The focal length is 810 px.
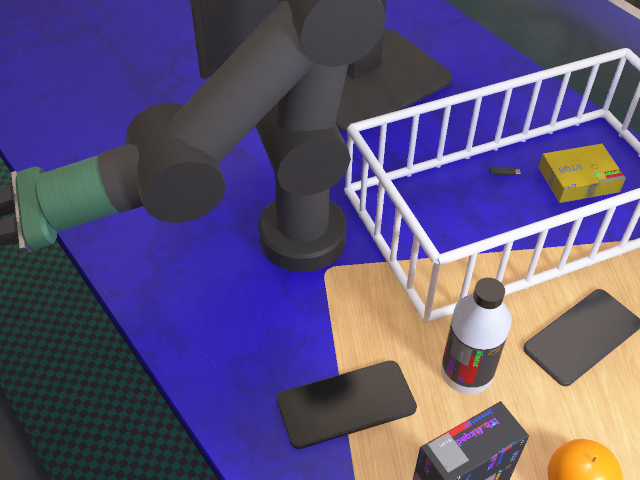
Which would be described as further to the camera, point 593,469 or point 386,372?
point 386,372

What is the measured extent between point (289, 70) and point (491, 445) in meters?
0.394

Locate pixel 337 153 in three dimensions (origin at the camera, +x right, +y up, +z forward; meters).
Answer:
(0.019, 0.095, 0.881)

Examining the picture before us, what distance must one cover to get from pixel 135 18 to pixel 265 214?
53.5 centimetres

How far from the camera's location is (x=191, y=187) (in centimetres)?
80.8

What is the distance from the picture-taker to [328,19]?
0.746 metres

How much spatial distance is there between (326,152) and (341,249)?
0.183 metres

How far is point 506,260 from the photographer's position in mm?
928

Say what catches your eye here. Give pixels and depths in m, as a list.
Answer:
- bottle (476, 338): 0.821 m

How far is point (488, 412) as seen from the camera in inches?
27.63

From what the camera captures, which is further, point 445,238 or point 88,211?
point 445,238

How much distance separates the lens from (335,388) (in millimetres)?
897

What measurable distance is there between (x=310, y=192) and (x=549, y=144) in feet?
1.431

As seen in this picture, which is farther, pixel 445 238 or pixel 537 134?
pixel 537 134

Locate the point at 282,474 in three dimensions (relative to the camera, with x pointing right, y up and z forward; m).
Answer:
(-0.039, -0.245, 0.841)

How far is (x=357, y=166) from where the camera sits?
113.7 centimetres

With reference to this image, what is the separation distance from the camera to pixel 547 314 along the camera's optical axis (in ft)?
3.197

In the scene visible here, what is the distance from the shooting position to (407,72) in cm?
125.8
